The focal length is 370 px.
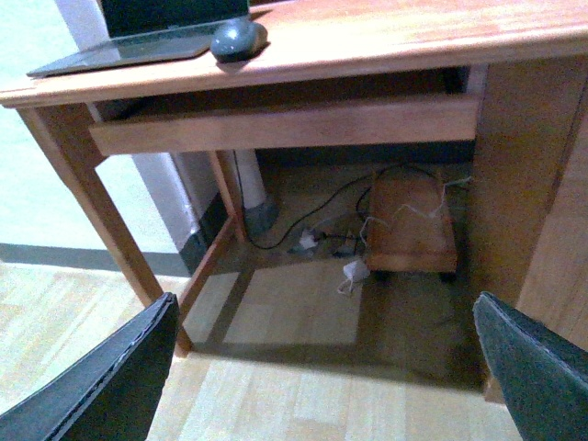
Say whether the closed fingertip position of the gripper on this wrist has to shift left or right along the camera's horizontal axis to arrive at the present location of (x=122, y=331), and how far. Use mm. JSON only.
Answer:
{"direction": "left", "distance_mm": 46}

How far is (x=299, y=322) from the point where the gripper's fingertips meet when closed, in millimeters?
964

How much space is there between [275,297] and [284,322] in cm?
10.0

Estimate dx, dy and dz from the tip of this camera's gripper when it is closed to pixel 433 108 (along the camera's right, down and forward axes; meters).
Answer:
(0.143, -0.149, 0.296)

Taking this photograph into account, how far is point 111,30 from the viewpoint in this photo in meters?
0.71

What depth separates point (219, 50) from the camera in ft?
1.40

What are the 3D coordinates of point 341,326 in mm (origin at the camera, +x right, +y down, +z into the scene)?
(127, 278, 996)

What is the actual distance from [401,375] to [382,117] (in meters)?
0.67

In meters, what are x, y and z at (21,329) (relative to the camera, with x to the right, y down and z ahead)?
(-0.909, 0.349, 1.207)

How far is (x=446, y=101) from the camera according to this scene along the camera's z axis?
0.39 m

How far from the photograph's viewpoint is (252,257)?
127.6cm

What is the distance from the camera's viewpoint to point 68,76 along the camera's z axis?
0.54m

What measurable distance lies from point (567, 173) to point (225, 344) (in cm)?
87.8

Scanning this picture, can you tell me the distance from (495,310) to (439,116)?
0.35 metres

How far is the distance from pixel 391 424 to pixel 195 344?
1.830 feet

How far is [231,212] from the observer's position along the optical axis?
1288mm

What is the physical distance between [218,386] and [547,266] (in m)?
0.77

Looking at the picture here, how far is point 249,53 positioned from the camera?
1.421 ft

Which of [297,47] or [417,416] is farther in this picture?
[417,416]

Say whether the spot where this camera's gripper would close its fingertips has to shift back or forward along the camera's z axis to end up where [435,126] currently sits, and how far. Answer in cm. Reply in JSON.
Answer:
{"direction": "forward", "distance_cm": 30.6}

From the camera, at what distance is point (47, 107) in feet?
1.78

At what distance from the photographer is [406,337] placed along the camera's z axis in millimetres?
936

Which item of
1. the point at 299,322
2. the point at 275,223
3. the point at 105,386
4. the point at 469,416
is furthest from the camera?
the point at 275,223

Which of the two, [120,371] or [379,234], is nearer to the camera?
[120,371]

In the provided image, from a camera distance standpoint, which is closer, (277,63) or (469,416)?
(277,63)

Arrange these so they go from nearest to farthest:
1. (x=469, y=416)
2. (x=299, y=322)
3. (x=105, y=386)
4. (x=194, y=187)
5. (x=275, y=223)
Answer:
(x=105, y=386) < (x=469, y=416) < (x=299, y=322) < (x=194, y=187) < (x=275, y=223)

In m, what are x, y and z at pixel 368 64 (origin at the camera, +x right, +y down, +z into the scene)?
(0.078, -0.169, 0.385)
